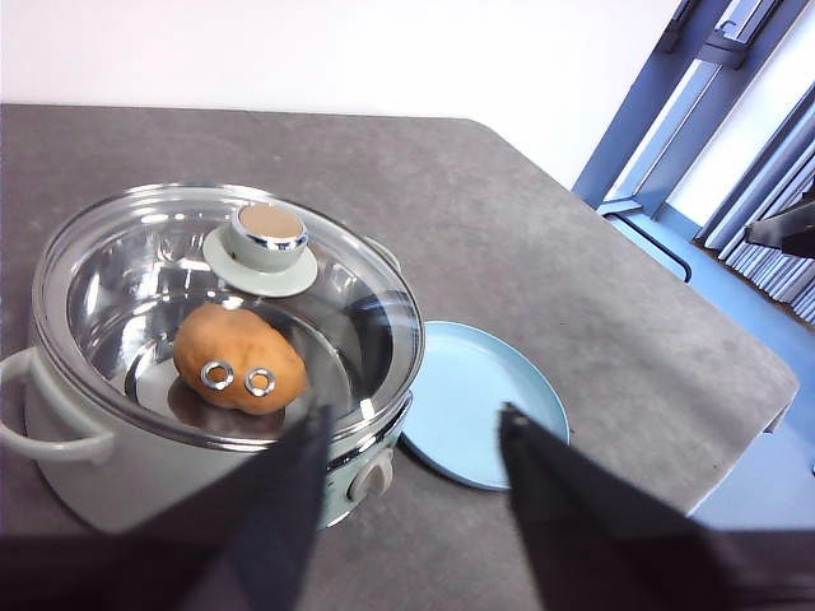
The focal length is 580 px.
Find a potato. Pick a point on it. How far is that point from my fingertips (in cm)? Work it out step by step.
Where the fingertips would meet: at (421, 445), depth ≈ 12.3 cm
Potato: at (240, 360), depth ≈ 38.0 cm
Forward = object depth − fingertip depth = 38.0 − 12.3 = 25.7 cm
Right of the fingertips ≈ -11.7 cm
Down from the fingertips ≈ 0.6 cm
Straight-line distance = √(forward² + right² + down²) = √(25.7² + (-11.7)² + 0.6²) = 28.2 cm
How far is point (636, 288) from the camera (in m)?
0.90
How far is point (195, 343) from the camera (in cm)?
38.6
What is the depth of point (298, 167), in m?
0.80
